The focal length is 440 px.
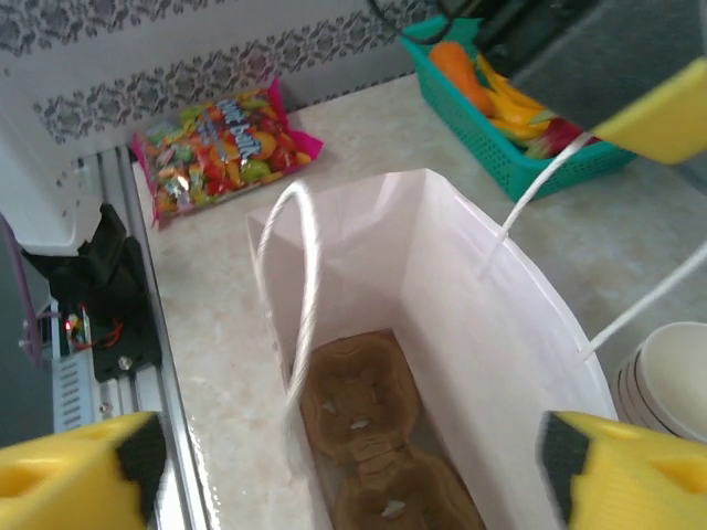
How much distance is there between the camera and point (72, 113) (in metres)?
0.639

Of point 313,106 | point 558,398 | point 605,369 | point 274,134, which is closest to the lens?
point 558,398

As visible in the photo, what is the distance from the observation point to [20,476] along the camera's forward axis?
0.231 feet

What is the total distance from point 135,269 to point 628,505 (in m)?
0.562

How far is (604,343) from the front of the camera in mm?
466

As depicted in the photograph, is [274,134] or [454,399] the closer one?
[454,399]

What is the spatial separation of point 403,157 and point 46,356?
1.742ft

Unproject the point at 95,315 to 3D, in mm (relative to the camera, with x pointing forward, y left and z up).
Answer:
(486, 291, -51)

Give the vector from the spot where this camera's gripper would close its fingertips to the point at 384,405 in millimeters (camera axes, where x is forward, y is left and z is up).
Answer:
(322, -29, -95)

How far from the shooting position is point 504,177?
566 millimetres

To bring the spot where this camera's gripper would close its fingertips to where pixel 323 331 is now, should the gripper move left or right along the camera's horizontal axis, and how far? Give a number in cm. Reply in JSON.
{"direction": "left", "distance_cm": 2.9}

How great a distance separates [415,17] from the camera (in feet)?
2.492

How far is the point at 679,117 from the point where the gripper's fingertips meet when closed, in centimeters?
14.4

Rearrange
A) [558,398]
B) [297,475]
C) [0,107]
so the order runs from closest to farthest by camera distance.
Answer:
1. [558,398]
2. [0,107]
3. [297,475]

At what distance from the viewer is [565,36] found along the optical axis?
5.54 inches

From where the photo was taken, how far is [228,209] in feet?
2.012

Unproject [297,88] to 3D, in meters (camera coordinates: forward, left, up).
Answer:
(0.768, 0.099, 0.321)

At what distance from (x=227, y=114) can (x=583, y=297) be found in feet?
1.809

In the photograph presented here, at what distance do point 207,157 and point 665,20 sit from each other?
0.566 m

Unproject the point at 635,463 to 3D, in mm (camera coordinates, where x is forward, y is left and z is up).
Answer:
(69, -45, -31)

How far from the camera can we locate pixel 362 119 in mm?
709

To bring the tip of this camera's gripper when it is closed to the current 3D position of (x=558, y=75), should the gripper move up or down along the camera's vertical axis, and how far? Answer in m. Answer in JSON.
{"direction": "up", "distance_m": 0.102}

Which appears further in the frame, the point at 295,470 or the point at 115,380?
the point at 115,380

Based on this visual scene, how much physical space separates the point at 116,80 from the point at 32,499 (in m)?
0.717

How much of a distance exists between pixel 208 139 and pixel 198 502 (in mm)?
462

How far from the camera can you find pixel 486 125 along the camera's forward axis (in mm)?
522

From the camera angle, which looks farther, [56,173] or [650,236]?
[650,236]
